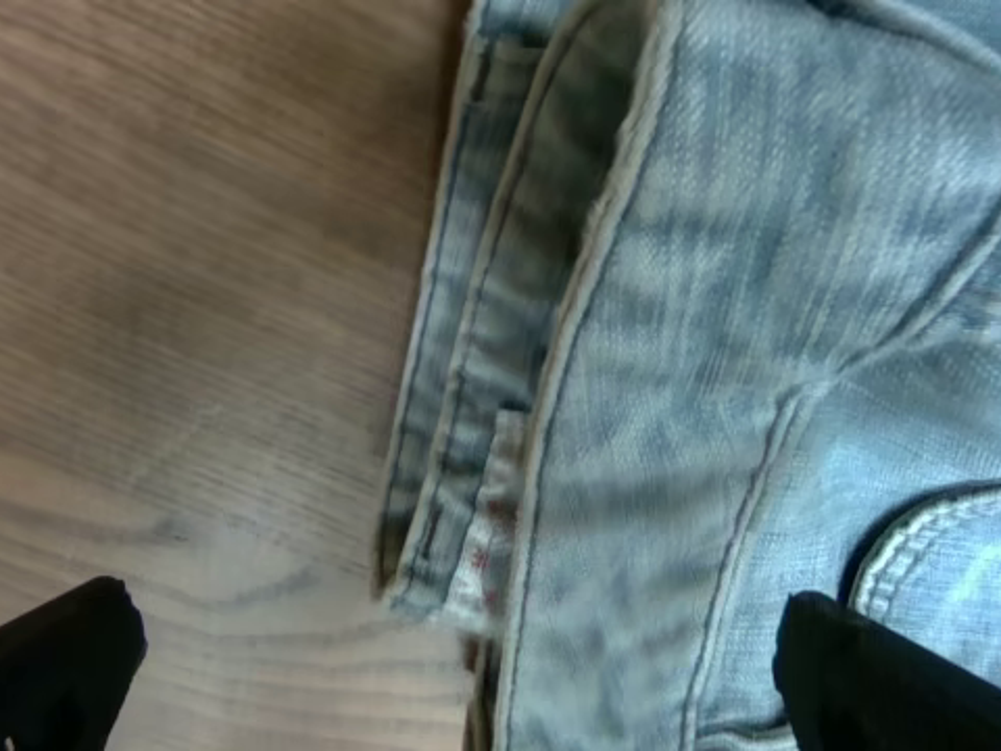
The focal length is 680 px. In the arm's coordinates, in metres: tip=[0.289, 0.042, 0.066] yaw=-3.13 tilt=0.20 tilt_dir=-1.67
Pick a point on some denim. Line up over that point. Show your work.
Denim: pixel (812, 428)
Where the gripper would land: (449, 434)
Error right in the image: about 0.091 m
Error up in the image: about 0.002 m
Image right, in the arm's axes = (cos(yaw), sin(yaw)) = (cos(-3.13), sin(-3.13)) = (-1.000, -0.012)
Image up, in the arm's axes = (-sin(yaw), cos(yaw)) = (0.012, -1.000)
Move = error right * image right + error up * image up = 0.091 * (-1.000, -0.012) + 0.002 * (0.012, -1.000) = (-0.091, -0.003) m
New position = tip + move = (0.289, 0.042) + (-0.091, -0.003) = (0.198, 0.039) m
Length of the move = sqrt((-0.091)^2 + (-0.003)^2) = 0.091 m
Already lined up (within 0.02 m)? 0.091 >= 0.02, so no
